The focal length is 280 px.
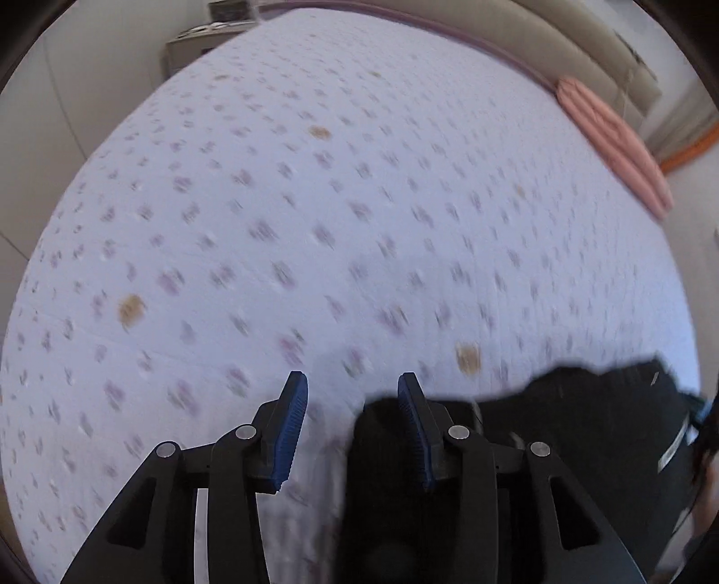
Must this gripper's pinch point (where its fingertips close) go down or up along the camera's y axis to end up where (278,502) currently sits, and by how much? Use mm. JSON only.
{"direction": "down", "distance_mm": 76}

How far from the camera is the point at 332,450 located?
0.144m

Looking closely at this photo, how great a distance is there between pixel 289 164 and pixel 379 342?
0.563ft

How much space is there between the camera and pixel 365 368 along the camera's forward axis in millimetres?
169

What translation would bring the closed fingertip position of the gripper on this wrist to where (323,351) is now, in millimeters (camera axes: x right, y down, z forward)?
(-19, -7, 37)

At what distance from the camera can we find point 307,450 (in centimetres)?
14.1

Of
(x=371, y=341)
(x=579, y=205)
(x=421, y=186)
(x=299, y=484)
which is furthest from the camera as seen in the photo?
(x=579, y=205)

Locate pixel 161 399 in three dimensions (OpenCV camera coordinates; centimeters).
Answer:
(-11.8, 5.7, 13.4)

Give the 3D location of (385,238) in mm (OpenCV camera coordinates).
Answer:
(24, -52, 209)

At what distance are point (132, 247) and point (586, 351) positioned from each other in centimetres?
43.5

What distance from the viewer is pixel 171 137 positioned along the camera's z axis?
0.210m

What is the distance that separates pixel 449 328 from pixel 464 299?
0.030 metres

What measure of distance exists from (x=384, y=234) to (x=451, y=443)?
0.171 metres

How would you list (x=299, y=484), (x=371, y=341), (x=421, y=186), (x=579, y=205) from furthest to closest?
1. (x=579, y=205)
2. (x=421, y=186)
3. (x=371, y=341)
4. (x=299, y=484)

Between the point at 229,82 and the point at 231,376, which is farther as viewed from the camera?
the point at 229,82

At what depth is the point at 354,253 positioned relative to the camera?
0.199 meters

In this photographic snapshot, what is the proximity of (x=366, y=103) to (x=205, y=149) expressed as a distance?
0.685 ft

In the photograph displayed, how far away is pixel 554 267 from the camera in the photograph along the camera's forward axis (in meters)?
0.250

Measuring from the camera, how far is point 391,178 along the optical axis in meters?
0.237

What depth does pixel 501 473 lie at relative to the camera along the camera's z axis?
0.194 feet

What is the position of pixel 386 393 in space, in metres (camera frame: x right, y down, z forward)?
(0.019, 0.054, 0.164)

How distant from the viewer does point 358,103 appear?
28.3 centimetres

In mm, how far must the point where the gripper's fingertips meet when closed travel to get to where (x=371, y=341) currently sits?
49

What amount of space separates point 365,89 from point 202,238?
31.3 cm

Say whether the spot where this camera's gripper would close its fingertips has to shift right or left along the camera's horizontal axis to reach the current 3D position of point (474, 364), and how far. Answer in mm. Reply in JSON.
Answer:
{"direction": "right", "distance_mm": 87}

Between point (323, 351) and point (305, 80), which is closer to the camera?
point (323, 351)
